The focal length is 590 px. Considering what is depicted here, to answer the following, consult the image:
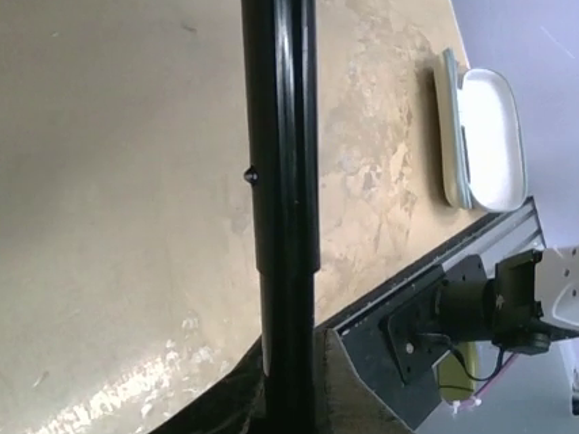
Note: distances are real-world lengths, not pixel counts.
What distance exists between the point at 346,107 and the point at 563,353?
513 mm

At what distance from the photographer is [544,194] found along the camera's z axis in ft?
2.607

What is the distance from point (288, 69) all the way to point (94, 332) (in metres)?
0.328

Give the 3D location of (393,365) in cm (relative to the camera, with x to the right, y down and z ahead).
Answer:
(10.0, 14.1, 54.4)

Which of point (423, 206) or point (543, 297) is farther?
point (423, 206)

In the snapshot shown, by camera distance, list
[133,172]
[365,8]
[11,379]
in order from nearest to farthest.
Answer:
[11,379] < [133,172] < [365,8]

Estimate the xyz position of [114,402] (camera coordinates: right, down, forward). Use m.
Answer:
(-0.108, 0.115, 0.368)

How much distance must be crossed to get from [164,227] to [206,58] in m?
0.139

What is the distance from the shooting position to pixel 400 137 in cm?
62.2

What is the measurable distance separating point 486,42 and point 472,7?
51 mm

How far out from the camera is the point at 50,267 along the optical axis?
355 mm

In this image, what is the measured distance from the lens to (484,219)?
0.725 metres

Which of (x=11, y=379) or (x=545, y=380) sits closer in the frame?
(x=11, y=379)

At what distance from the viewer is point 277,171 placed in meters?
0.079

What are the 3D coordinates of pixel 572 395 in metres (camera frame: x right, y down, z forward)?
(0.413, 0.259, 0.809)

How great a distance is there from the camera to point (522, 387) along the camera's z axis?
713 millimetres

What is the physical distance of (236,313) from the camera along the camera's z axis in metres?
0.442

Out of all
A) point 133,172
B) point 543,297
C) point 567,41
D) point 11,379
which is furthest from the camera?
point 567,41

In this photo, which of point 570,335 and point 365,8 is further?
point 365,8

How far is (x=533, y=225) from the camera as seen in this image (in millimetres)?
809

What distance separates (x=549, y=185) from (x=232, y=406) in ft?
2.590

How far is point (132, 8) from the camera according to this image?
1.381 feet

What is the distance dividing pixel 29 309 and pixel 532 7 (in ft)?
2.254
